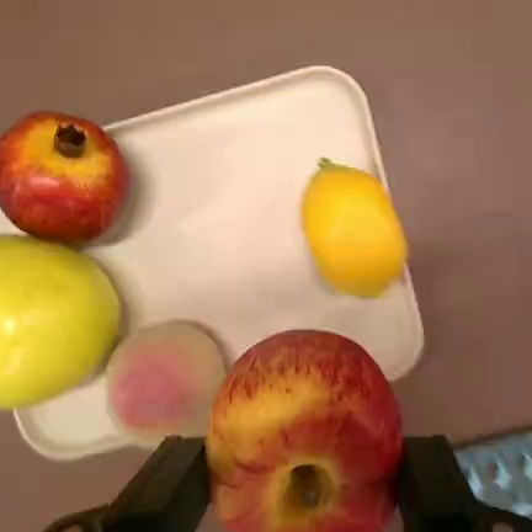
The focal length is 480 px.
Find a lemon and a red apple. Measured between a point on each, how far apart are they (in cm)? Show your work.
Lemon: at (355, 230), depth ≈ 27.9 cm
Red apple: at (306, 446), depth ≈ 12.2 cm
Offset across the image ≈ 8.0 cm
Depth offset = 27.9 − 12.2 = 15.7 cm
Distance = √(offset across the image² + depth offset²) = √(8.0² + 15.7²) = 17.6 cm
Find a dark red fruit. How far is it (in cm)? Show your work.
Location: (59, 176)
Opposite edges: (13, 223), (105, 131)
Size in pixels = √((105 − 13)² + (223 − 131)²) = 130 px
True size ≈ 7.7 cm
Depth = focal length × true size ÷ size in pixels = 480 × 7.7 ÷ 130 = 28.4 cm
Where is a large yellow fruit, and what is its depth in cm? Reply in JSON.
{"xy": [24, 322], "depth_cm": 26.5}
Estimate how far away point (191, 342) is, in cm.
31.5
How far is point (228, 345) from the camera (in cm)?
35.3
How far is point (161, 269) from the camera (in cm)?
34.5
